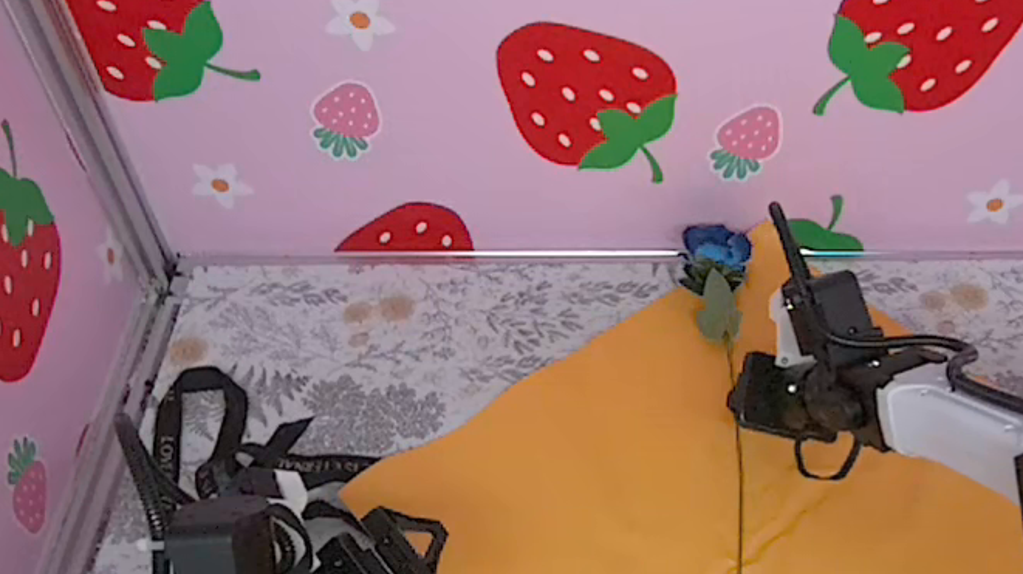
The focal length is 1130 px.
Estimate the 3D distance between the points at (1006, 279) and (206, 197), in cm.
87.0
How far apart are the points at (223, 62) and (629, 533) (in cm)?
60.1
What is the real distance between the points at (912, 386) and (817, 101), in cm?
43.3
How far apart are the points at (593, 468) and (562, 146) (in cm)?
34.1
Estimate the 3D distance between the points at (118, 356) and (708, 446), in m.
0.65
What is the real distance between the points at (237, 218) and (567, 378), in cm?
41.9
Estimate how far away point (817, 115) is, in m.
1.15
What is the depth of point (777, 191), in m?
1.22
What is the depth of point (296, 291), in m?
1.22
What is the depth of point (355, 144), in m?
1.17
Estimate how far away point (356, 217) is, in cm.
123.8
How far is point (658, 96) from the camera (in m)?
1.13
